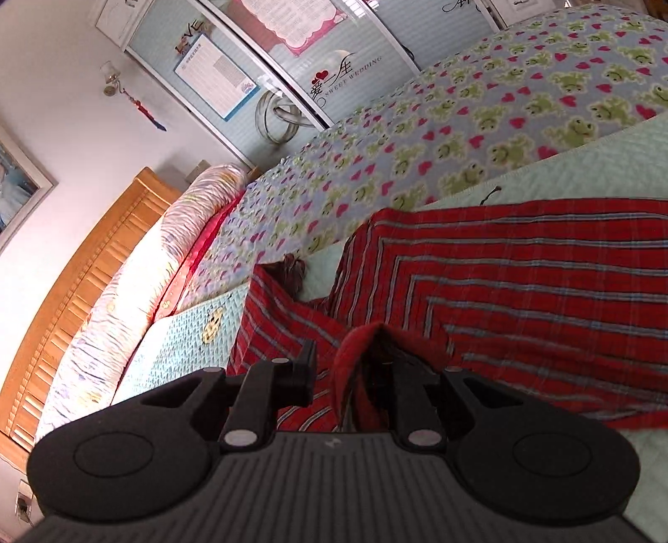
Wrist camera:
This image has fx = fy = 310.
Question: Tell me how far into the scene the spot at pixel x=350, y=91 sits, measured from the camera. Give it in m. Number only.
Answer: 1.63

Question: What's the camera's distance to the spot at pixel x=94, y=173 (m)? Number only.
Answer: 1.36

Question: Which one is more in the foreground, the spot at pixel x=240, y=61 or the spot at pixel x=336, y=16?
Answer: spot at pixel x=336, y=16

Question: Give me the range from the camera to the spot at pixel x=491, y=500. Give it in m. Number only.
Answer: 0.04

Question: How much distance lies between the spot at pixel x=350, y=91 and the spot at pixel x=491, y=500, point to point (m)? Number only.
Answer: 1.93

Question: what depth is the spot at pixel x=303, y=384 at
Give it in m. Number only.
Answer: 0.09

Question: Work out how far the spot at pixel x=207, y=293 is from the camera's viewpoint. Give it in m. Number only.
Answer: 0.83

